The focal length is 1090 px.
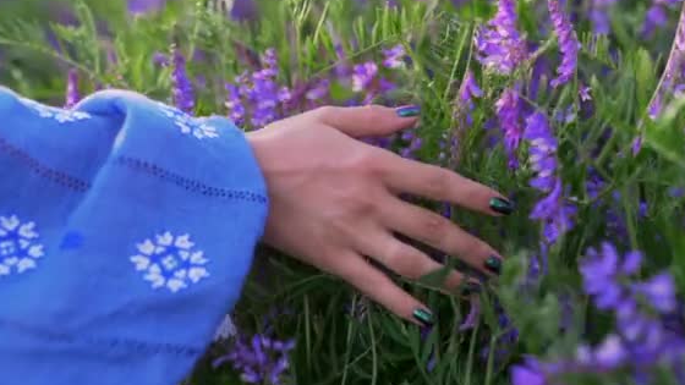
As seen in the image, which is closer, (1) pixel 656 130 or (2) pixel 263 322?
(1) pixel 656 130

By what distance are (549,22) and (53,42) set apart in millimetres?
1560

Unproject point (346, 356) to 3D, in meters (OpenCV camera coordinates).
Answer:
(0.00, 0.15, 0.98)

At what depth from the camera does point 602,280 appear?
1.88 ft

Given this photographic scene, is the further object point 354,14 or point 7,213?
point 354,14

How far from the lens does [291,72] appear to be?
1258 millimetres

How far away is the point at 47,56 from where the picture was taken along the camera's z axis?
6.81ft

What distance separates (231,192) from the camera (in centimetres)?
94

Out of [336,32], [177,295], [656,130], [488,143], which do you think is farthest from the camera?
[336,32]

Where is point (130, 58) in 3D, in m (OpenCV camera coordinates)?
(-0.28, -0.18, 1.45)

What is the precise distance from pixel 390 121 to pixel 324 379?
25cm

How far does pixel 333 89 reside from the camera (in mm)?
1260

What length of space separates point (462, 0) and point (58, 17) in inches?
43.5

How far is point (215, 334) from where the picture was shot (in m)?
1.02

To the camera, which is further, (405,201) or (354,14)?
(354,14)

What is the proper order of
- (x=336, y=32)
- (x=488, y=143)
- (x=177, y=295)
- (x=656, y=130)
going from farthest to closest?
1. (x=336, y=32)
2. (x=488, y=143)
3. (x=177, y=295)
4. (x=656, y=130)

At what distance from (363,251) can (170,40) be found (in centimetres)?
60

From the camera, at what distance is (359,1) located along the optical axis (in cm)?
156

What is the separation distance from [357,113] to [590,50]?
25cm

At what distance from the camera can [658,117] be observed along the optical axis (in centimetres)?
78

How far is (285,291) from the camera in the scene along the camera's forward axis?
1040mm

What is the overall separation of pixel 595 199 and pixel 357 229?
0.20m

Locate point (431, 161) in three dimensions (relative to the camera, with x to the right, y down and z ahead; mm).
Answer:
(83, -29, 1025)
